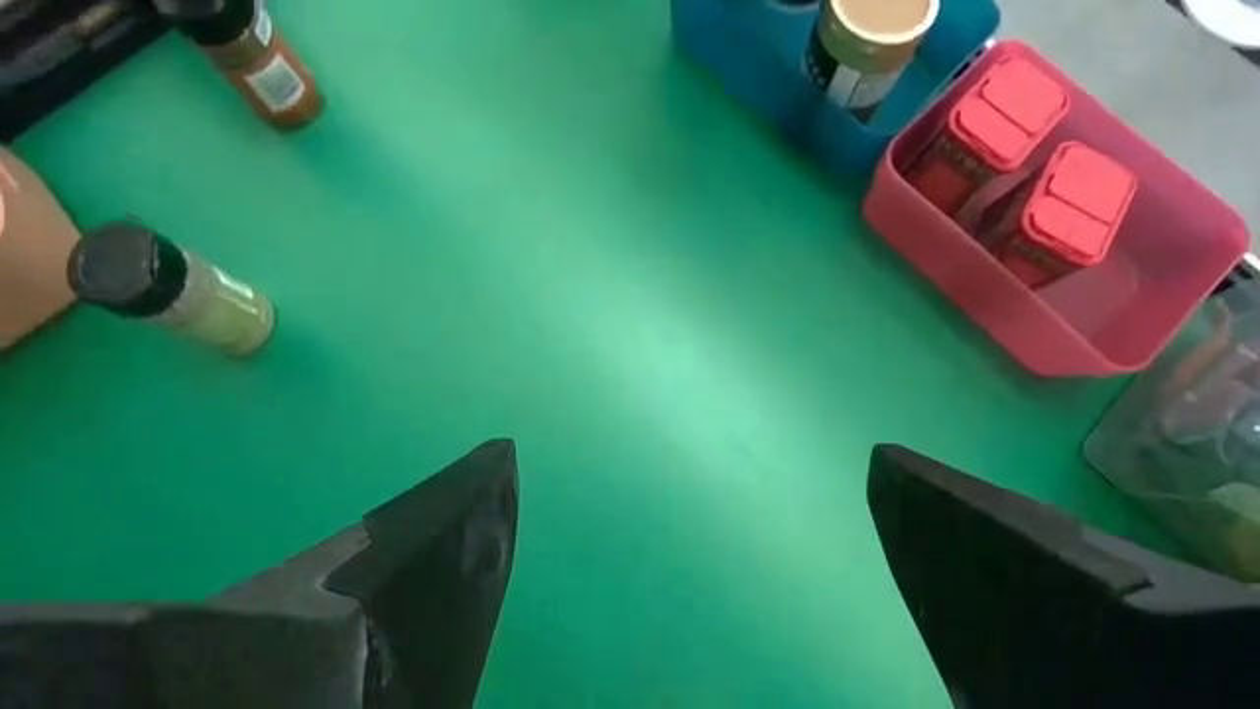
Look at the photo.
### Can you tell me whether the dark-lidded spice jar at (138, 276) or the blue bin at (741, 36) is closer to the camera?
The dark-lidded spice jar.

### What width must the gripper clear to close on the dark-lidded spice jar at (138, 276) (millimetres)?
Approx. 39 millimetres.

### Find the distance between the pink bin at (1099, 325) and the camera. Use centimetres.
Approx. 41.9 centimetres.

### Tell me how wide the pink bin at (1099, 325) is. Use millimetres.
Approx. 187 millimetres.

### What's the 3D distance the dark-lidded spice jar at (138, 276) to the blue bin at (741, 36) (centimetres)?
Approx. 36.5 centimetres.

